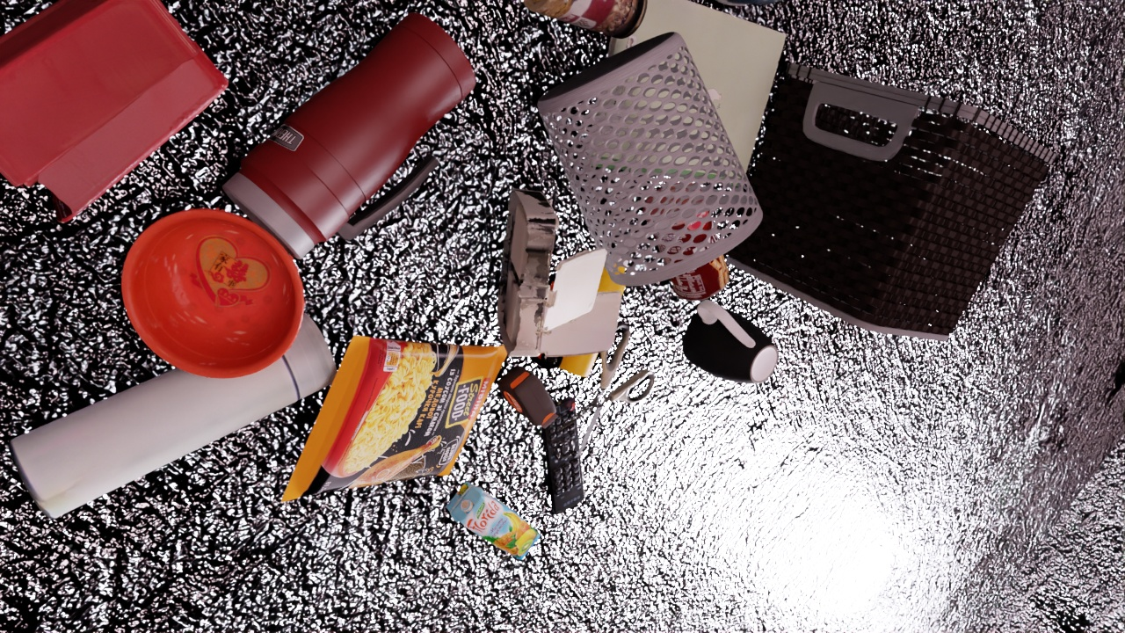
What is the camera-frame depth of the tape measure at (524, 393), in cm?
85.4
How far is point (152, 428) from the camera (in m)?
0.599
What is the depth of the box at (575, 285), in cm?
73.5
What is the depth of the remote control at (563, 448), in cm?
95.2
